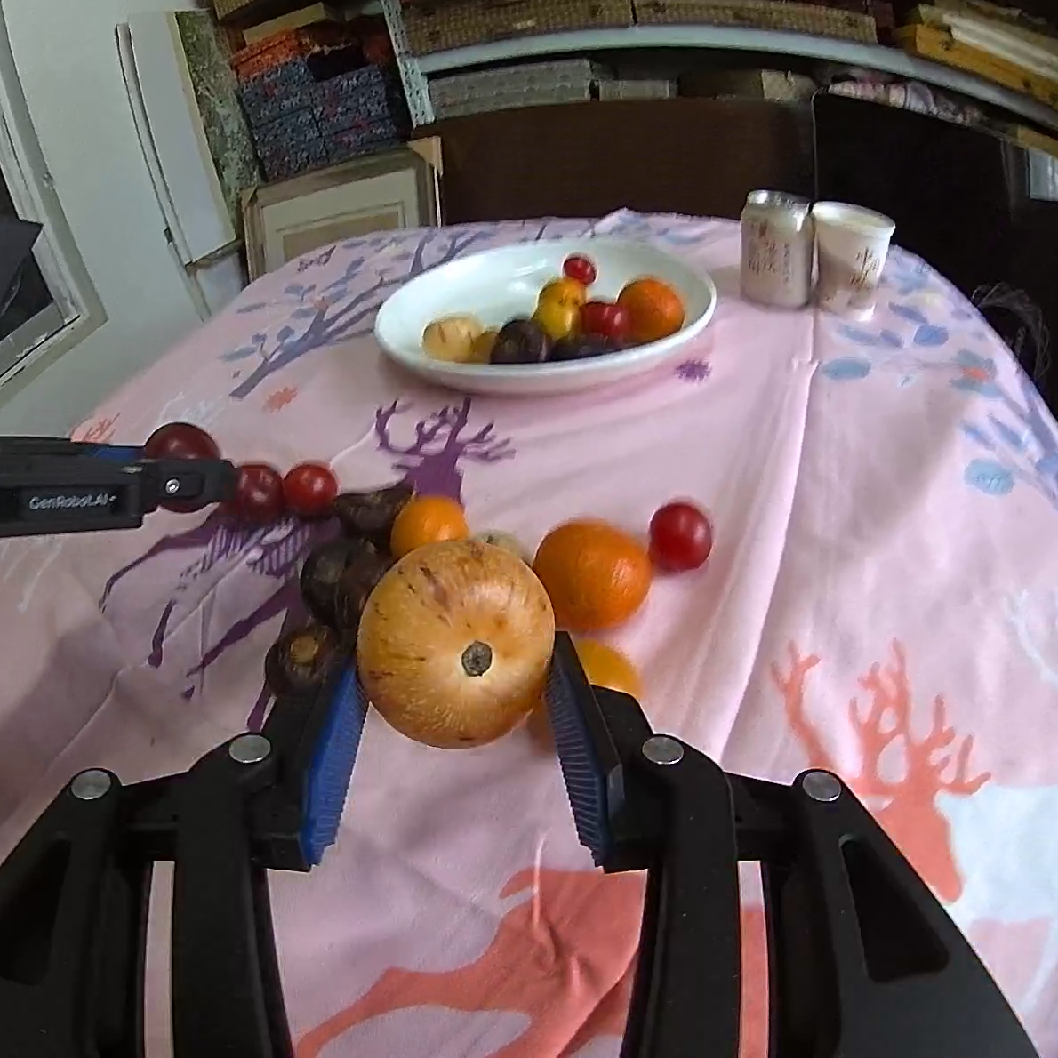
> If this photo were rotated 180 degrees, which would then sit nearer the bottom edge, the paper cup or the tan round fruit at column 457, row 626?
The paper cup
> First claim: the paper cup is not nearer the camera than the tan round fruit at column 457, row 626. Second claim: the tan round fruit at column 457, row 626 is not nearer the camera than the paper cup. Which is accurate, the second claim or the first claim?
The first claim
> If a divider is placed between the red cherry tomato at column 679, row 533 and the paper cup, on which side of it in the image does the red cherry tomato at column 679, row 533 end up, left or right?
Left
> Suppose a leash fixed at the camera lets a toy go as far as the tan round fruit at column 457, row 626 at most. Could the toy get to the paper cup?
No
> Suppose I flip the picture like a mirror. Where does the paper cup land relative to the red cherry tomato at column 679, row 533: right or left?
Left
